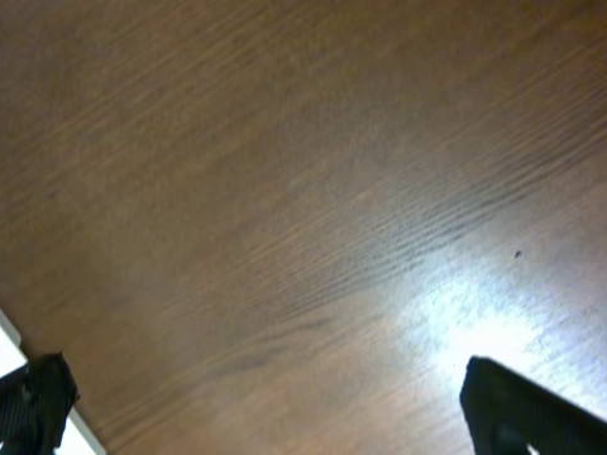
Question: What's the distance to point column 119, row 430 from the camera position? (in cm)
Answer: 27.9 centimeters.

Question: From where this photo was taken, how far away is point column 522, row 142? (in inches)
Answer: 11.3 inches.

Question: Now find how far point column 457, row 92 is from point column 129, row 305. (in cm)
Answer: 25.4 centimeters.

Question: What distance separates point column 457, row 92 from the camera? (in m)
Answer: 0.272 meters.

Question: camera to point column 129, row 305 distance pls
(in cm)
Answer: 26.3 centimeters.

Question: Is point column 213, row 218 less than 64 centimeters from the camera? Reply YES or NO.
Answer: YES.

